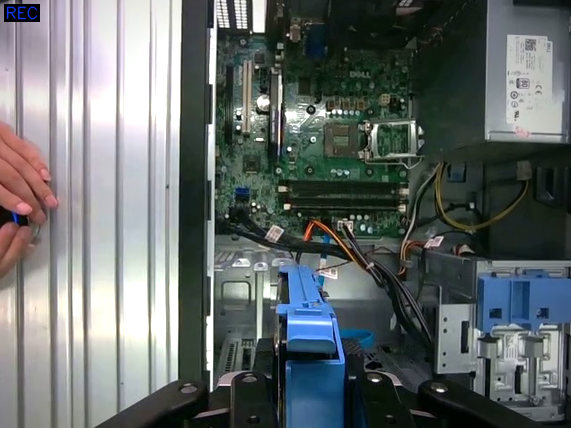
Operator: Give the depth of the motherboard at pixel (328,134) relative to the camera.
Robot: 0.441 metres
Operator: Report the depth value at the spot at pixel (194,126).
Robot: 0.275 metres
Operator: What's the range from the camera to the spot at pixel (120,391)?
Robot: 0.442 metres
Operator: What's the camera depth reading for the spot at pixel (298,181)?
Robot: 0.433 metres
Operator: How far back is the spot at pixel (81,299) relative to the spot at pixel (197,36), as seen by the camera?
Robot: 0.161 metres
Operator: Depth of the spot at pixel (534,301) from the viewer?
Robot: 0.302 metres
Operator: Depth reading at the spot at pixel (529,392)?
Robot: 0.316 metres
